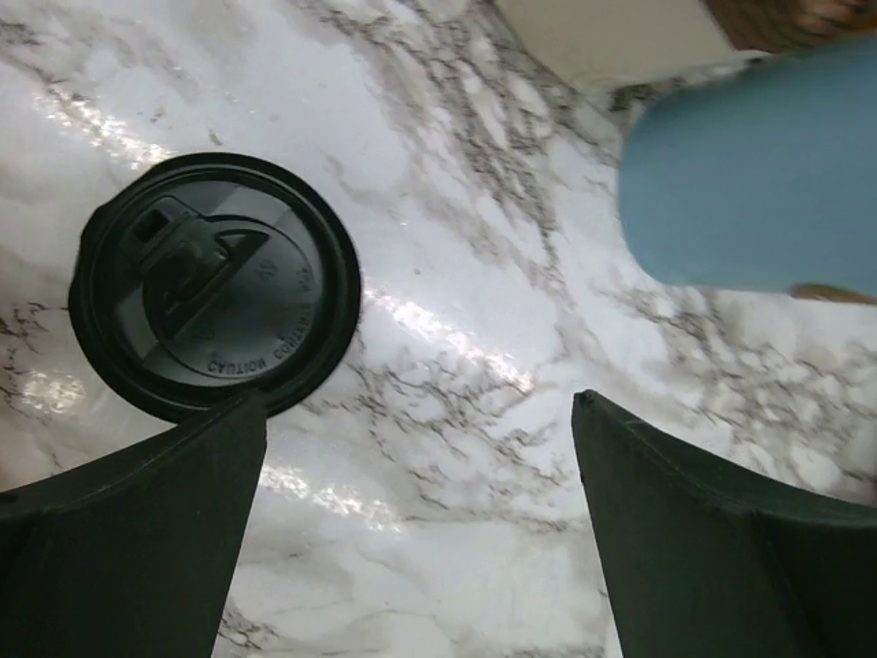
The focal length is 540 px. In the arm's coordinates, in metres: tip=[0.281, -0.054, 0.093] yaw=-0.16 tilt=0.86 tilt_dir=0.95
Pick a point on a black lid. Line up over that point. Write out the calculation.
Black lid: pixel (217, 287)
Where the gripper would land: (344, 363)
Error right in the image ≈ -0.045 m
Error up in the image ≈ 0.031 m
Image right, in the arm's axes = (cos(yaw), sin(yaw)) = (cos(-0.16), sin(-0.16)) = (0.987, -0.159)
Image up, in the arm's axes = (-sin(yaw), cos(yaw)) = (0.159, 0.987)
Move = error right × image right + error up × image up = -0.045 × (0.987, -0.159) + 0.031 × (0.159, 0.987) = (-0.039, 0.038) m
New position = tip + move = (0.281, -0.054) + (-0.039, 0.038) = (0.242, -0.016) m
Distance to move = √((-0.039)² + 0.038²) = 0.054 m
Lined up to begin with (within 0.02 m)? 0.054 ≥ 0.02, so no
